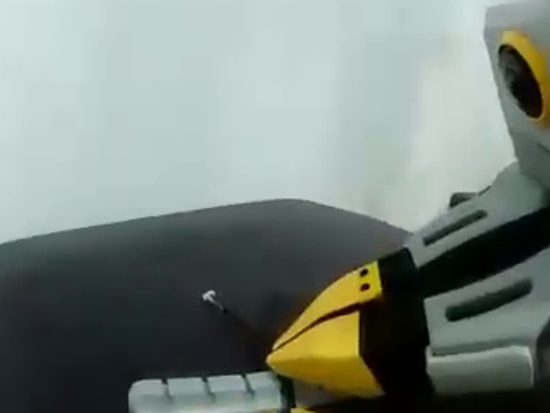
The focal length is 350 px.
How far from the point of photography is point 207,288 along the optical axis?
0.221 metres

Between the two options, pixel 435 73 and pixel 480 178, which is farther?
pixel 480 178

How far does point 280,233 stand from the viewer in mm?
350

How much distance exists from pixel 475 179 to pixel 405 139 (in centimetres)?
59.7

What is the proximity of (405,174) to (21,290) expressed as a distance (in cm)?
72.8

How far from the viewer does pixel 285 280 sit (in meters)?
0.246

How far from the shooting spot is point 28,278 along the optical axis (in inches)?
7.92

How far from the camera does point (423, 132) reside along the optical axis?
0.741 meters

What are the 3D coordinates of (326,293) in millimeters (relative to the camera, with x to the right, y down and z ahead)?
(21, 35, 136)

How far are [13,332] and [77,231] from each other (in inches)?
6.69

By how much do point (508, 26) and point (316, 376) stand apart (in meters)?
0.130

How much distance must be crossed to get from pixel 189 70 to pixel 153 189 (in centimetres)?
13.5

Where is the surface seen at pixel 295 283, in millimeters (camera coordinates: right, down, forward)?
(14, 55, 242)

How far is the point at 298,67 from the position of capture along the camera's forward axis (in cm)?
45.4

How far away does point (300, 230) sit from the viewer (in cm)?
37.3

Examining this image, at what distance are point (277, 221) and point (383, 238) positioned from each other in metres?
0.121

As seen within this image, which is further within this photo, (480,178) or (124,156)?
(480,178)

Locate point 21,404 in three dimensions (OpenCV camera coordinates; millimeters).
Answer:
(-110, 76, 98)

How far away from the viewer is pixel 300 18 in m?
0.432

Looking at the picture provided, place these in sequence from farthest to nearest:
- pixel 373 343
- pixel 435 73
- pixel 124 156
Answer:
1. pixel 435 73
2. pixel 124 156
3. pixel 373 343

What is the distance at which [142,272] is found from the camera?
233mm

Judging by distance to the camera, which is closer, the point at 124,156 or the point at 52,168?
the point at 52,168

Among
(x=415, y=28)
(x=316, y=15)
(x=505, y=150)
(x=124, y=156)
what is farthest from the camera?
(x=505, y=150)
